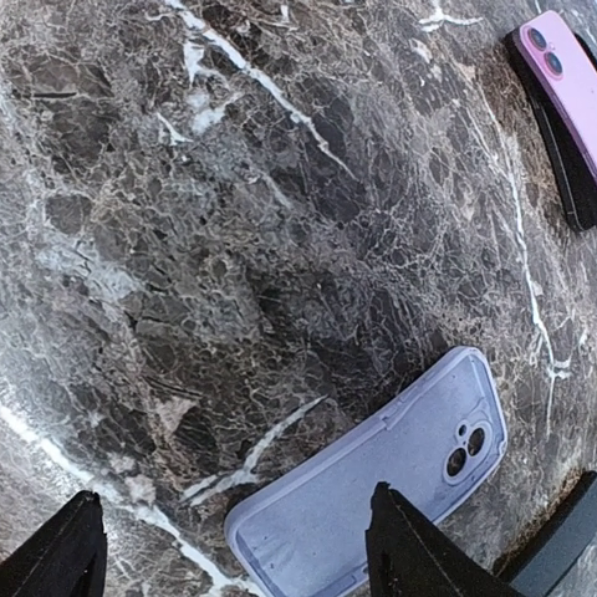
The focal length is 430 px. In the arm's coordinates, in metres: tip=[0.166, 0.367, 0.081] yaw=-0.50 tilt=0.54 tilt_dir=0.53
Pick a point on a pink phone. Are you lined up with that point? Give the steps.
Pink phone: pixel (547, 44)
Going straight down, the gripper lands at: (186, 436)
Error right in the picture: about 0.214 m
Error up in the picture: about 0.211 m
Picture right, in the arm's axes = (cos(yaw), sin(yaw)) = (cos(-0.50), sin(-0.50)) = (0.878, -0.479)
Picture up, in the arm's axes = (-sin(yaw), cos(yaw)) = (0.479, 0.878)
Move = error right * picture right + error up * picture up = 0.214 * (0.878, -0.479) + 0.211 * (0.479, 0.878) = (0.289, 0.083) m
Target = tip + move = (0.166, 0.367) + (0.289, 0.083) = (0.455, 0.450) m
Length of the move = sqrt(0.289^2 + 0.083^2) = 0.301 m
Lined up (within 0.02 m)? 0.301 >= 0.02, so no
